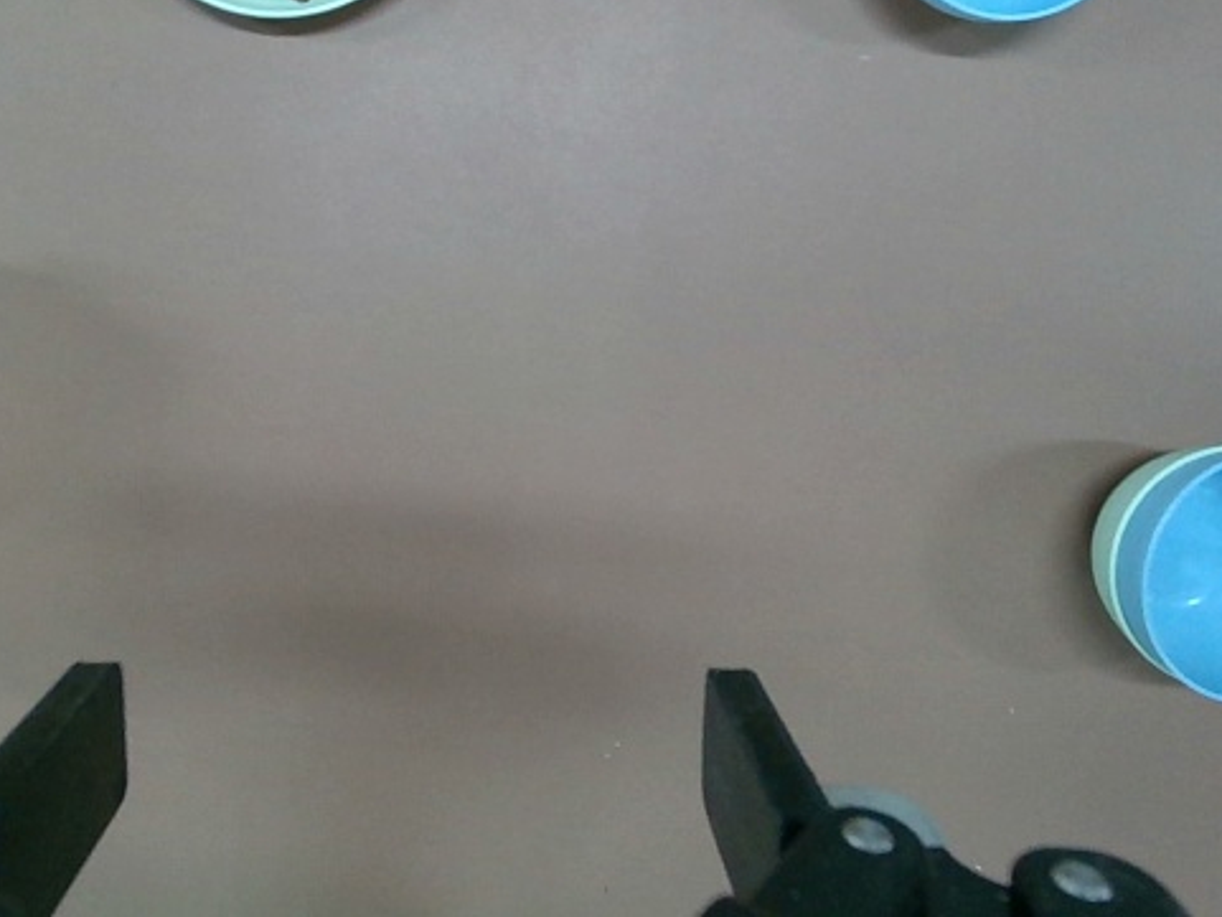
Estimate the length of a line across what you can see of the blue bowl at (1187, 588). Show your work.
Physical size: about 12.9 cm
Endpoints: (1187, 453), (1187, 687)
Size in pixels = 687 - 453 = 234 px
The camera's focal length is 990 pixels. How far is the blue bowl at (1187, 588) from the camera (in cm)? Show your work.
Depth = focal length * physical size / size in pixels = 990 * 12.9 / 234 = 54.6 cm
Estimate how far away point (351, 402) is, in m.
0.577
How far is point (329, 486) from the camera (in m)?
0.581
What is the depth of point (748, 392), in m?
0.573
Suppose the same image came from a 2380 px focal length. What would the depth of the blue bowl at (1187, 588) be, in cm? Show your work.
Depth = focal length * physical size / size in pixels = 2380 * 12.9 / 234 = 131.2 cm
